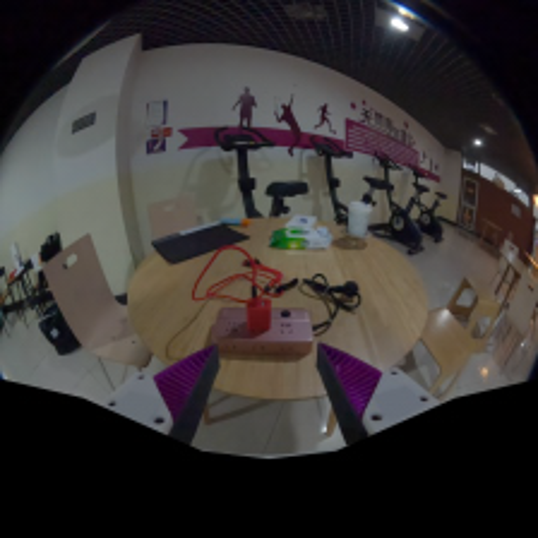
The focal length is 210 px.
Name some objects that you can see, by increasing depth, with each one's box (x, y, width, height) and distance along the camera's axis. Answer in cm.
red charger plug: [247, 298, 24, 36], 30.9 cm
pink power strip: [211, 307, 104, 48], 32.6 cm
black power cord: [300, 274, 60, 62], 45.6 cm
red cable: [192, 245, 91, 58], 55.0 cm
white plastic cup: [348, 202, 24, 36], 67.7 cm
wooden chair: [149, 195, 48, 45], 146.9 cm
black exercise bike: [214, 127, 93, 92], 157.9 cm
black exercise bike: [310, 134, 43, 92], 202.6 cm
black exercise bike: [363, 151, 60, 104], 290.3 cm
black exercise bike: [406, 166, 41, 77], 339.0 cm

